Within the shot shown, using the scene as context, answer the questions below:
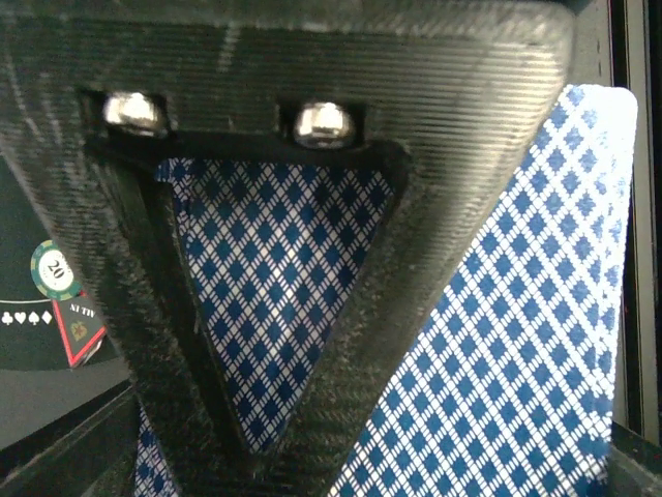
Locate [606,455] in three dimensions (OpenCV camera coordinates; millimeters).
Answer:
(43, 31, 62)

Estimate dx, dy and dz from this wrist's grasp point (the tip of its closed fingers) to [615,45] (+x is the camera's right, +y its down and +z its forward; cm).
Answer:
(15.4, -14.5, 12.3)

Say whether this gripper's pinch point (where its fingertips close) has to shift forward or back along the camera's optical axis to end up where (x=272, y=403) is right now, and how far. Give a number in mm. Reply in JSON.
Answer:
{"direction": "back", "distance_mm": 28}

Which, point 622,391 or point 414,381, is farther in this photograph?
point 622,391

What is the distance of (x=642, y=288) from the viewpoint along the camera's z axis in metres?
0.226

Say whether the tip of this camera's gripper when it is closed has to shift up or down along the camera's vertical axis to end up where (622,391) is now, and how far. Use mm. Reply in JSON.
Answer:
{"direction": "down", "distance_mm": 49}

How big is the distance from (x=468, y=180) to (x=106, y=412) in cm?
6.8

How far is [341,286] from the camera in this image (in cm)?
6.4

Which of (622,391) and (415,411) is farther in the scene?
(622,391)

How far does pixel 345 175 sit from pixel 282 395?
0.122 feet

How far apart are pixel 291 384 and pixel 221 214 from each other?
0.030m

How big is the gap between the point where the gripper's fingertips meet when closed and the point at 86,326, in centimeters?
23.8

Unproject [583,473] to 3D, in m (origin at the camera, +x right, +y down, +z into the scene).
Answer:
(0.039, 0.035, 0.063)

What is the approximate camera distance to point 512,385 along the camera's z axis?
62 millimetres

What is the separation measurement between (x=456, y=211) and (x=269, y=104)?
0.024m

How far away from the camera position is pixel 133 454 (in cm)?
7.0

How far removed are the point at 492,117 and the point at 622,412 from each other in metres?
0.270

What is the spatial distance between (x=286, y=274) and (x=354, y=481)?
36 mm

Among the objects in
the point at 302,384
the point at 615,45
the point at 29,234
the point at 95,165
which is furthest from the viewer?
the point at 29,234

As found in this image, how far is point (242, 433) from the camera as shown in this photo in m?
0.065

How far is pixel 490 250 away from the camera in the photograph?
0.061 metres

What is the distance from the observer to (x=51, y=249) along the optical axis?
0.260 metres

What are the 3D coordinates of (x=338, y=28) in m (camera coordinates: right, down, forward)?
(0.001, -0.021, 0.039)

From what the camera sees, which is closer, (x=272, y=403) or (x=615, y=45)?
(x=272, y=403)

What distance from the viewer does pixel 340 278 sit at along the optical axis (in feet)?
0.211

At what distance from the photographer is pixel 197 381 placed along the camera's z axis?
2.22 inches

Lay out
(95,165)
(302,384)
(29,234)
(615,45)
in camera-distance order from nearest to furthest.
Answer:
1. (95,165)
2. (302,384)
3. (615,45)
4. (29,234)
